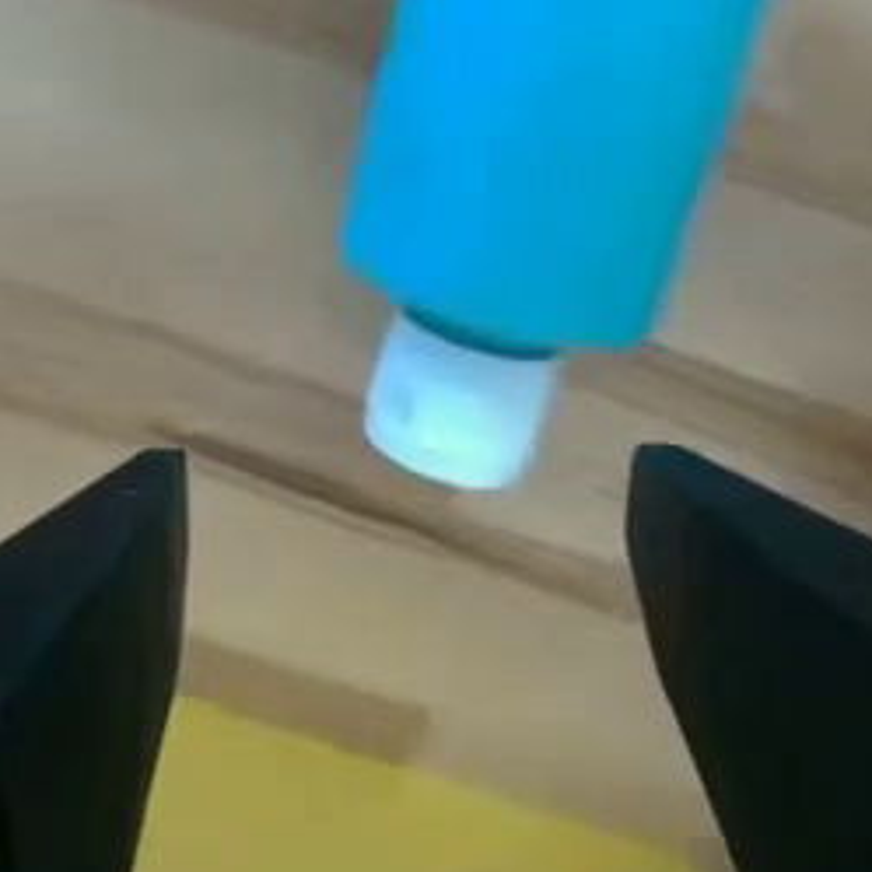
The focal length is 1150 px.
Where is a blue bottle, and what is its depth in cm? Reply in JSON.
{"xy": [618, 5], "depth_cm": 14.1}
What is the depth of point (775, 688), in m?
0.082
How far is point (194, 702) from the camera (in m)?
0.229
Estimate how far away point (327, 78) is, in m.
0.190
